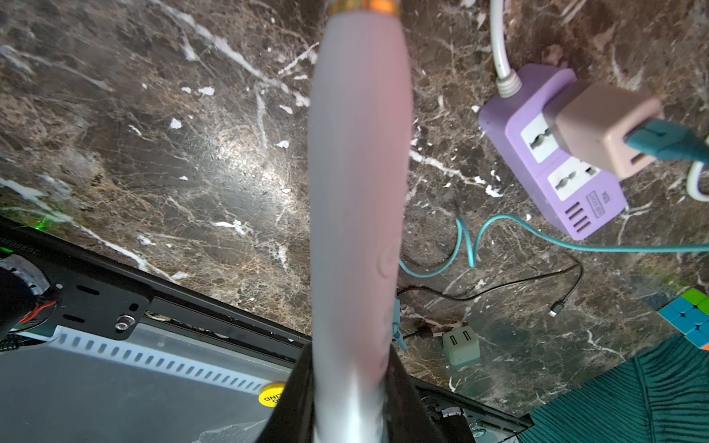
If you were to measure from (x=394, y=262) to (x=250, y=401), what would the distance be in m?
0.405

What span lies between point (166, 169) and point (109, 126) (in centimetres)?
3.7

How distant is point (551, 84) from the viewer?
0.157 metres

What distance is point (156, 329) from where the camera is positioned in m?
0.252

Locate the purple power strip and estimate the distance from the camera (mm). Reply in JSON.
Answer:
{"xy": [499, 122], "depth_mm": 173}

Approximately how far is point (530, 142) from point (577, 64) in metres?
0.070

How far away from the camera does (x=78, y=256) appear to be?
0.197 m

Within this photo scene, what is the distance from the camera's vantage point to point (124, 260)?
0.206 metres

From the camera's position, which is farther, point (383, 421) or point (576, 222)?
point (576, 222)

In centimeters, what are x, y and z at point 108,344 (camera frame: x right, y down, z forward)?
(-25.2, 11.8, 25.2)

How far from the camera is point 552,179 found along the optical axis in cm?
19.7

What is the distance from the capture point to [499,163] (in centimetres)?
21.8

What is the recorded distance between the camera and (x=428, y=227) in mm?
242

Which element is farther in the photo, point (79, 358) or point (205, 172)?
point (79, 358)

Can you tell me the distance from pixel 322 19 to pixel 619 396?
2.694 feet

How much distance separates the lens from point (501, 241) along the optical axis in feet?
0.885

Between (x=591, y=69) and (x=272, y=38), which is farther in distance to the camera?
(x=591, y=69)

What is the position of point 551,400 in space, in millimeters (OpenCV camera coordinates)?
(415, 353, 548)
